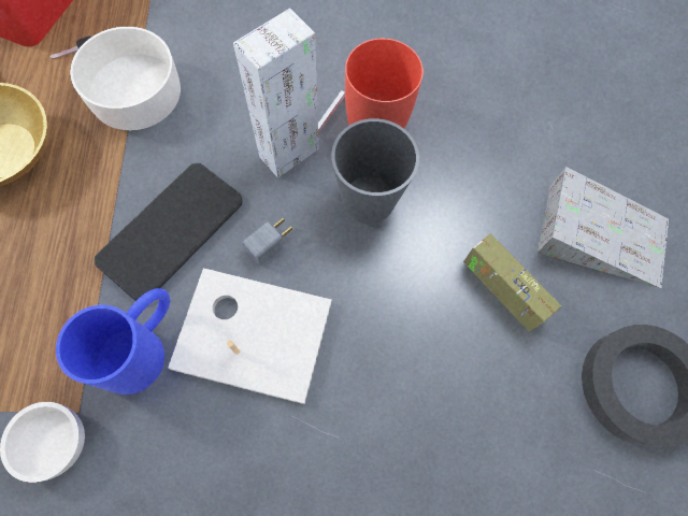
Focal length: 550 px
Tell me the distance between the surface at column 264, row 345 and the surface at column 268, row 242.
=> 0.102 meters.
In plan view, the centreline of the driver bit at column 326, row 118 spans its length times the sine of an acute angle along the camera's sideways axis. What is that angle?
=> 27 degrees.
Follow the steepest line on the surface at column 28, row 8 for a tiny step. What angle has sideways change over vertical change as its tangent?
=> 0 degrees.
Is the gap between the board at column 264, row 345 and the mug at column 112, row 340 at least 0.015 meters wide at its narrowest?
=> No.
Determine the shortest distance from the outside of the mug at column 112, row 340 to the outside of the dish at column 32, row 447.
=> 0.030 meters.
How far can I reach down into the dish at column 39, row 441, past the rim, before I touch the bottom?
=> 0.019 meters.
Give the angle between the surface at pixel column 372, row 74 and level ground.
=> 86 degrees.
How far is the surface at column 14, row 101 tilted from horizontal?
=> 56 degrees.
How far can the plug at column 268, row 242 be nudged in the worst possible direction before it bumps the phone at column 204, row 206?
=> 0.036 meters.
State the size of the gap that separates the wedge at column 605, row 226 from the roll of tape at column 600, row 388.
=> 0.052 meters.
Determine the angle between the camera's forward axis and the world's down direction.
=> 20 degrees.
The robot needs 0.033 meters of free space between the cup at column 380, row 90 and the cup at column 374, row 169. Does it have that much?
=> No.
